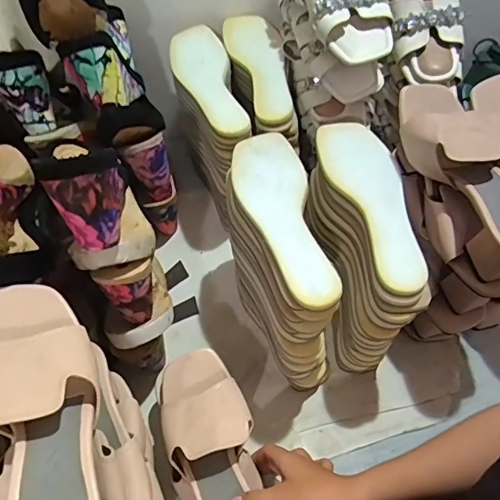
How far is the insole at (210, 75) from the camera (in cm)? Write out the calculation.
Edges: (190, 27), (230, 138)
Real span ≈ 16.2 cm
Span in pixels = √((230 − 190)² + (138 − 27)²) = 118 px
Focal length ≈ 460 px
Distance = focal length × real span ÷ span in pixels = 460 × 16.2 ÷ 118 = 63.2 cm
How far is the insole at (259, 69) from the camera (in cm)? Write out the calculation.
Edges: (247, 15), (270, 132)
Real span ≈ 17.0 cm
Span in pixels = √((270 − 247)² + (132 − 15)²) = 119 px
Distance = focal length × real span ÷ span in pixels = 460 × 17.0 ÷ 119 = 65.7 cm
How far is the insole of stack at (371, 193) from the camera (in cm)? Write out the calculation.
Edges: (331, 124), (422, 288)
Real span ≈ 20.7 cm
Span in pixels = √((422 − 331)² + (288 − 124)²) = 188 px
Distance = focal length × real span ÷ span in pixels = 460 × 20.7 ÷ 188 = 50.6 cm
